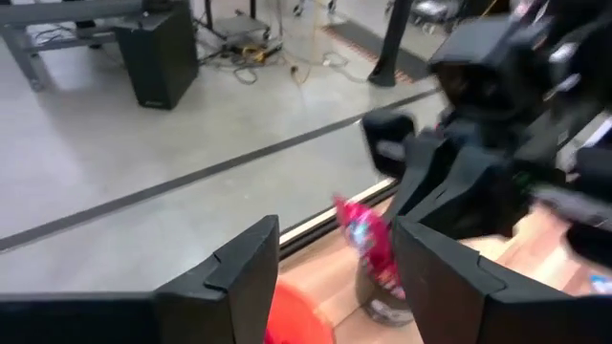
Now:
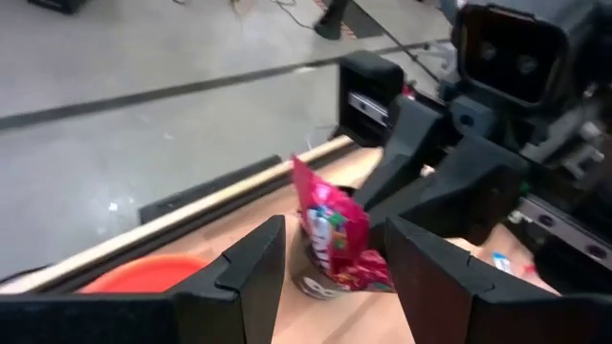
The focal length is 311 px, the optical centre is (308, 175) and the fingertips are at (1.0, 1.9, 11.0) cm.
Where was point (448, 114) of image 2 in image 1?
[448, 139]
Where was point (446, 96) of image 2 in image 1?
[444, 125]
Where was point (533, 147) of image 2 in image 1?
[522, 147]
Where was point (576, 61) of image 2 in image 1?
[521, 79]
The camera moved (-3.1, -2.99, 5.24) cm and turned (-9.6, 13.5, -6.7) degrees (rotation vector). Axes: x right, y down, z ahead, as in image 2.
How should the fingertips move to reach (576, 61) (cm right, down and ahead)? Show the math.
Match in image 1: (521, 79)
Lens distortion: small
Corrected for the turn = (521, 79) rotated by (9.6, -13.5, 6.7) degrees = (447, 55)
Shift in x = 447 - 576 = -129 px
Pixels from centre = 447 - 308 = 139 px
Depth = (focal length * move right - pixels from centre * move ahead) / shift = (311 * (-3.1) - 139 * 5.24) / (-129) = (-964.1 - 728.36) / (-129) = -1692.46 / (-129) = 13.1 cm
Right of the camera = (x - centre x) * depth / focal length = (576 - 308) * 13.1 / 311 = 11.3 cm
Down from the camera = (y - centre y) * depth / focal length = (61 - 175) * 13.1 / 311 = -4.8 cm
Offset = (right, down, depth) - fingertips = (11.3, -4.8, 13.1) - (1.0, 1.9, 11.0) = (10.3, -6.7, 2.1) cm
Is that point where the fingertips would close? no
